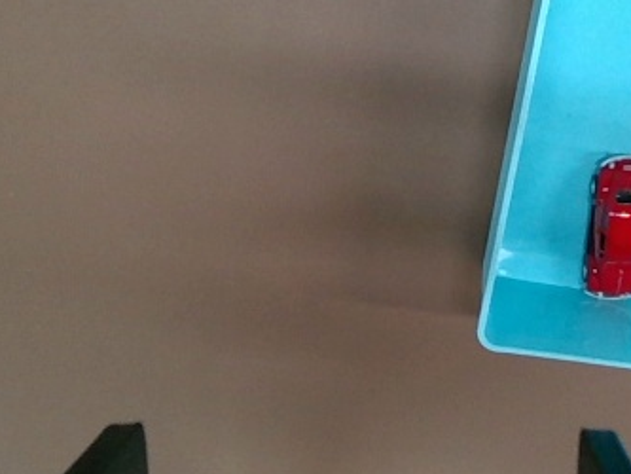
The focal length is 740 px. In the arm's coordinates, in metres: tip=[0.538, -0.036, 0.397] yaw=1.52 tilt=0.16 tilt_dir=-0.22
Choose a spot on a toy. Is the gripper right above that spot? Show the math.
Toy: at (622, 186)
Spot straight below the gripper: (412, 116)
Gap right in the image ≈ 0.154 m
Gap up in the image ≈ -0.049 m
Image right, in the arm's axes = (cos(yaw), sin(yaw)) = (cos(1.52), sin(1.52)) = (0.051, 0.999)
Image up, in the arm's axes = (-sin(yaw), cos(yaw)) = (-0.999, 0.051)
Move = gap right × image right + gap up × image up = 0.154 × (0.051, 0.999) + (-0.049) × (-0.999, 0.051) = (0.057, 0.151) m
Goal = tip + move = (0.538, -0.036) + (0.057, 0.151) = (0.595, 0.115) m
Length of the move = √(0.057² + 0.151²) = 0.161 m
Lined up (within 0.02 m)? 0.161 ≥ 0.02, so no
